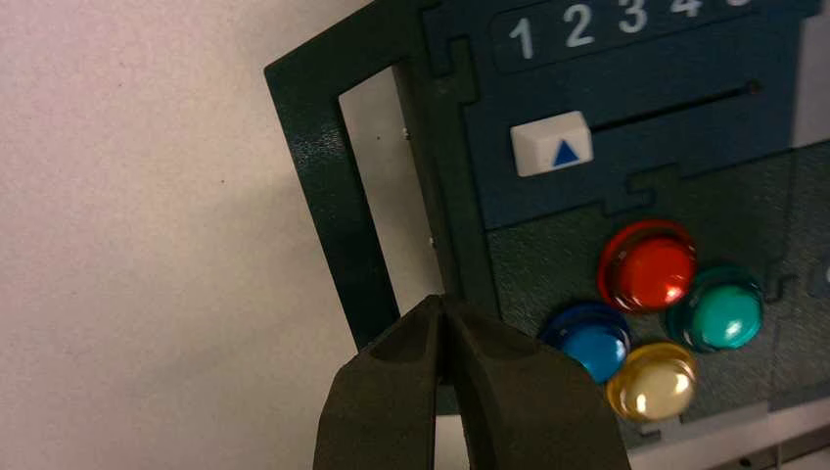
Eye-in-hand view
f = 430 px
1. How wide should I open the fingers to get around the glossy round red button at <647, 261>? Answer in cm.
2.8 cm
2. I need the actual distance from the translucent domed yellow button at <649, 391> to the glossy round red button at <647, 261>, not the on-screen one. Answer in cm.
5.1 cm
